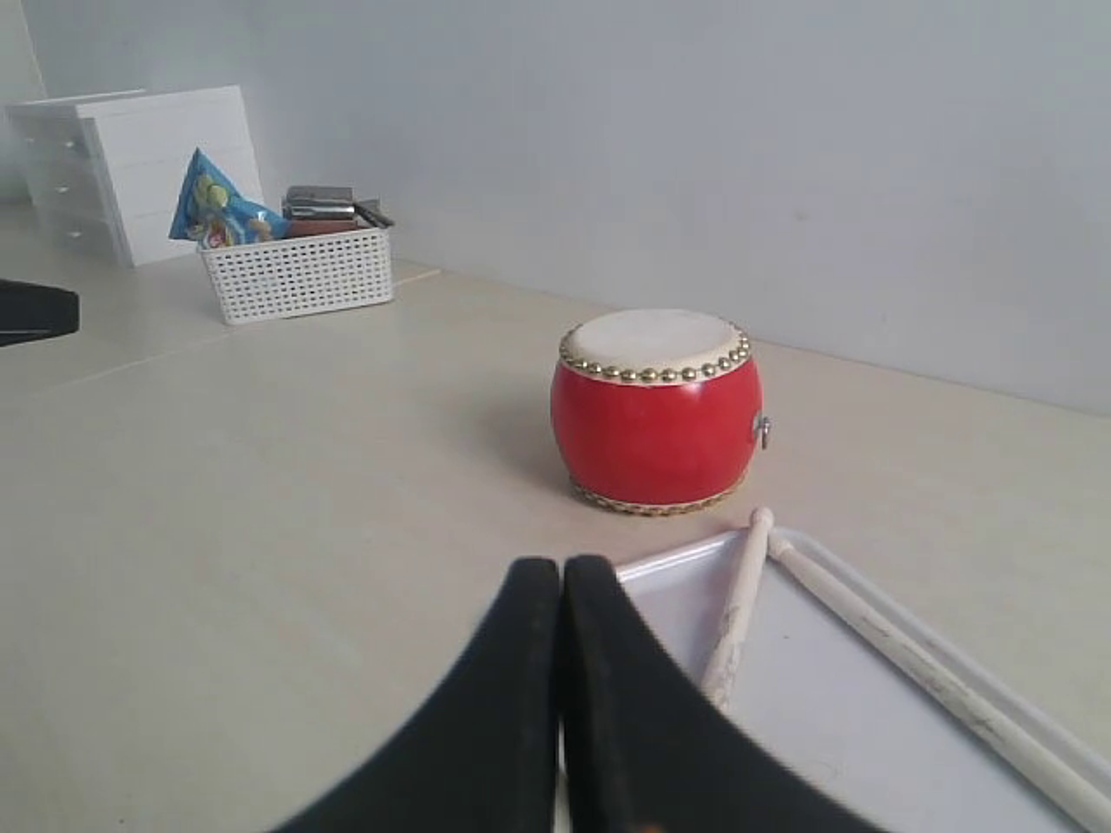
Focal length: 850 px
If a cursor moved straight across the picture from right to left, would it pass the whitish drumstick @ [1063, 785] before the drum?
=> Yes
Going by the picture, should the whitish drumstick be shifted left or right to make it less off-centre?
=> Left
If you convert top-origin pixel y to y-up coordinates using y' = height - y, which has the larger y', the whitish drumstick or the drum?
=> The drum
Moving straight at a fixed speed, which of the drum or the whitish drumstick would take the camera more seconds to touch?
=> The drum
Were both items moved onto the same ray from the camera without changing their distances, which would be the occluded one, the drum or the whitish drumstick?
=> The drum
